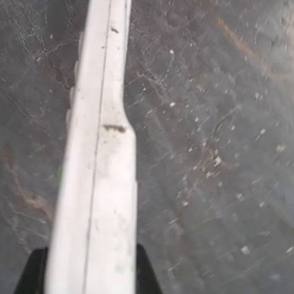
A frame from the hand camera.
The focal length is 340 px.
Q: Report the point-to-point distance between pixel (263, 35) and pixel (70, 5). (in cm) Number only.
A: 21.3
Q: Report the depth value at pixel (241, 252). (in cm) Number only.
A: 33.0
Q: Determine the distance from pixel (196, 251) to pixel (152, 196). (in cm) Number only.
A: 5.6
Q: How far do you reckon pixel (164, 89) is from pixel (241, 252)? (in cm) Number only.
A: 15.0
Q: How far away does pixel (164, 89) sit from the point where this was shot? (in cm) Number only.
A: 35.1
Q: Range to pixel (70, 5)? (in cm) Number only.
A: 37.4
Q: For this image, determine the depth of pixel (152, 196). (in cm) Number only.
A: 34.2
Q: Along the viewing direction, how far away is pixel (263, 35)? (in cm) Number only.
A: 34.7
